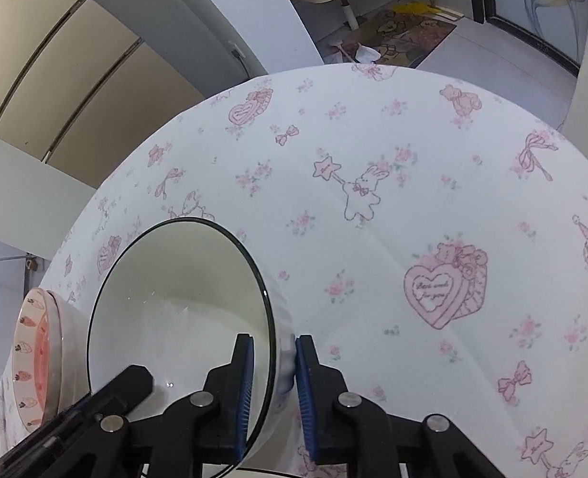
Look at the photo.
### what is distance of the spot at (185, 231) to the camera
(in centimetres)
13.6 cm

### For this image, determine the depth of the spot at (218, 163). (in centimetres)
22.3 cm

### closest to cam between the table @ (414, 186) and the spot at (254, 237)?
the table @ (414, 186)

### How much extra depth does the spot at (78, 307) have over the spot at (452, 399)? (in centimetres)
14.7 cm

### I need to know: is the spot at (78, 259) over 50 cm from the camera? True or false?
false

